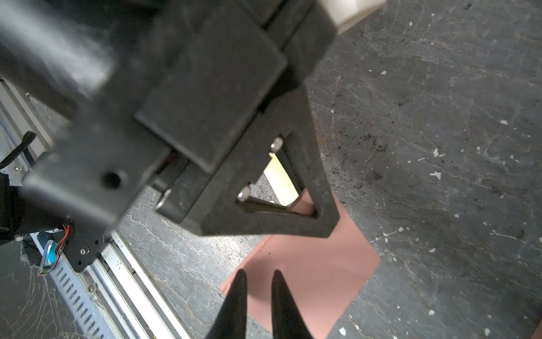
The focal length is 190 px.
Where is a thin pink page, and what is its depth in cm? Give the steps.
Pixel: (328, 267)
Edge pixels: (253, 317), (365, 238)
Span in the image = √((365 - 253)² + (317 - 238)²) = 137 px
Actual span ≈ 7.9 cm
Depth = focal length × actual span / span in the image = 190 × 7.9 / 137 = 11.0 cm
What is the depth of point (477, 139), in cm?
22.0
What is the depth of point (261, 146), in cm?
6.6
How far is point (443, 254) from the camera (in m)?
0.214
